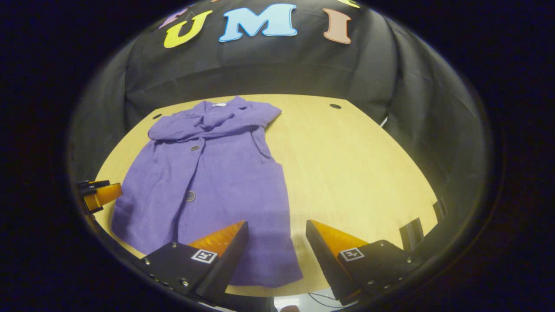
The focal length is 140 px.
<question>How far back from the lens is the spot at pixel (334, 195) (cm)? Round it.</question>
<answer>21</answer>
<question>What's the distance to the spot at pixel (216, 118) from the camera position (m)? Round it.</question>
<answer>0.30</answer>
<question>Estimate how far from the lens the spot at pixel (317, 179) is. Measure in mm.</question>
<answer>240</answer>
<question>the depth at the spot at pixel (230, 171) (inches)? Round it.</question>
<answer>9</answer>
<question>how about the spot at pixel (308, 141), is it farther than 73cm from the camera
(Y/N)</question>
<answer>N</answer>
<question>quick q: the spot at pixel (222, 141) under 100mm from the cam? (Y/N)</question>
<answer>N</answer>
